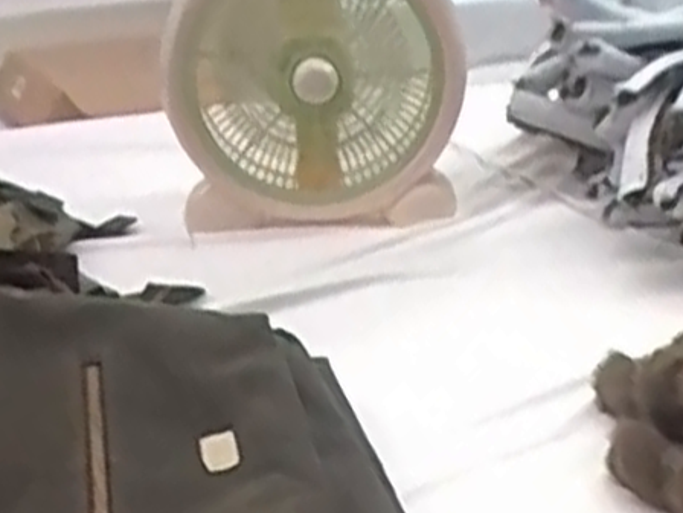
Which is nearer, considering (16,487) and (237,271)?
(16,487)

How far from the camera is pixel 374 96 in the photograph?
109.2 centimetres

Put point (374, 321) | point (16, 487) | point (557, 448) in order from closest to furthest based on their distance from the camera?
point (16, 487) → point (557, 448) → point (374, 321)

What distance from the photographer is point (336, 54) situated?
3.436 feet

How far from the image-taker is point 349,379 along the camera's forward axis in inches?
30.09

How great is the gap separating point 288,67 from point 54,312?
1.336 feet

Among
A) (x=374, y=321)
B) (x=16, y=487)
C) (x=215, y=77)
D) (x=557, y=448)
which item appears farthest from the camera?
(x=215, y=77)

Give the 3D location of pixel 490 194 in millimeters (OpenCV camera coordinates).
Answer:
(151, -63, 1137)

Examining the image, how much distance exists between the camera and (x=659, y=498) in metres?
0.641

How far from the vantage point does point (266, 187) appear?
1.059m

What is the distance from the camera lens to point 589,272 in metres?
0.993

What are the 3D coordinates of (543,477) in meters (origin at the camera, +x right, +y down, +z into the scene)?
(0.123, 0.135, 0.686)

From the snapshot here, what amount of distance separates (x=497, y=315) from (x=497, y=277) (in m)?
0.082

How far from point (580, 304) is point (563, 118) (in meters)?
0.257

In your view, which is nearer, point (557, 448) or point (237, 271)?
point (557, 448)

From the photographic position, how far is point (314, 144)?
43.28 inches

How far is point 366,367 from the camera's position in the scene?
0.796 metres

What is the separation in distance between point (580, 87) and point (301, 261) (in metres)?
0.319

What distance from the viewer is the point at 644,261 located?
1008mm

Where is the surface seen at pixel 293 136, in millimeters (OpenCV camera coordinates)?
(-47, -117, 1097)

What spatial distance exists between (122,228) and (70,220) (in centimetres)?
4.9

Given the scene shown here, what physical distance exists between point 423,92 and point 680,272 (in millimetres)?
300

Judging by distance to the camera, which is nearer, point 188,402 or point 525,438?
point 188,402
